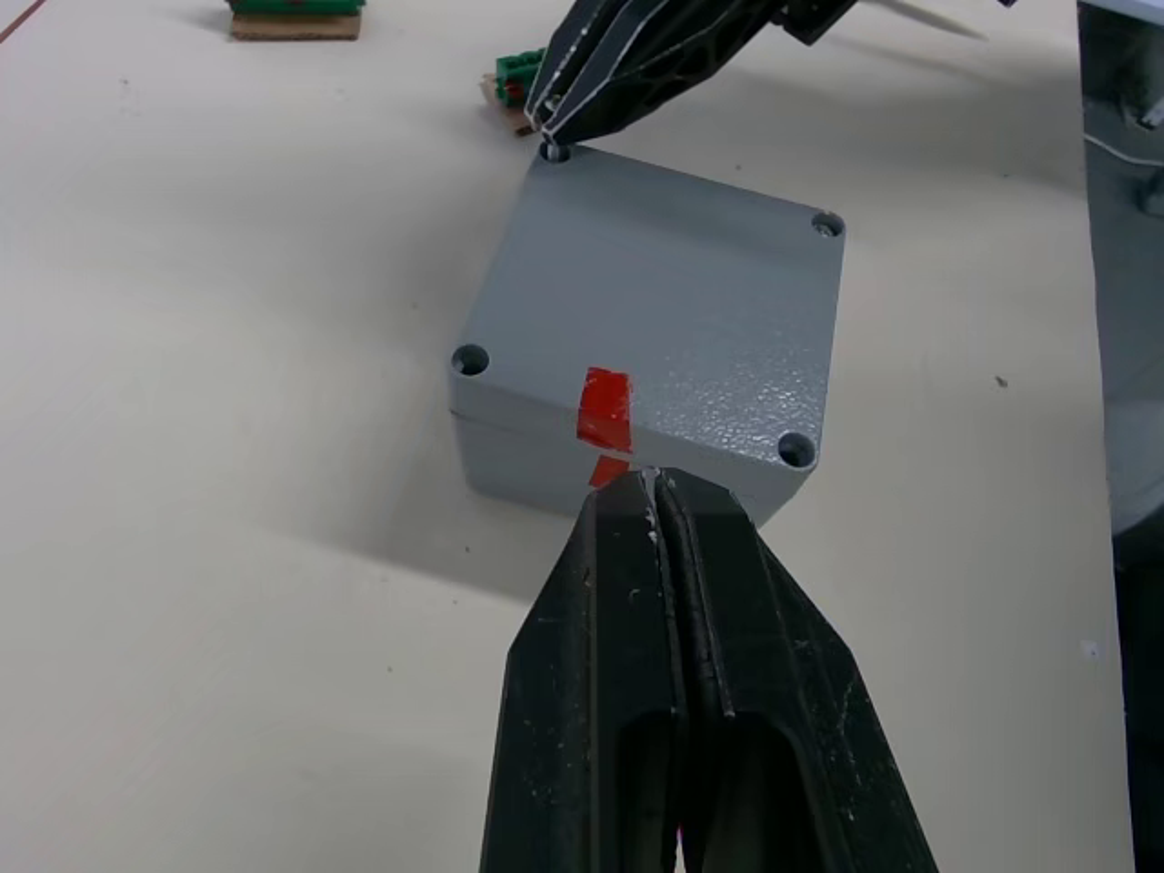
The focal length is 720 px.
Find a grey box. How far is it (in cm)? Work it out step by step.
Location: (693, 286)
Endpoints: (476, 305), (825, 393)
Span in the image = √((825 − 476)² + (393 − 305)²) = 360 px
Physical span ≈ 7.2 cm
Distance from the camera = focal length × physical span / span in the image = 720 × 7.2 / 360 = 14.4 cm
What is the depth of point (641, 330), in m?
0.14
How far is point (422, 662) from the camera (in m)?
0.16
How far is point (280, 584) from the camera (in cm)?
16.7
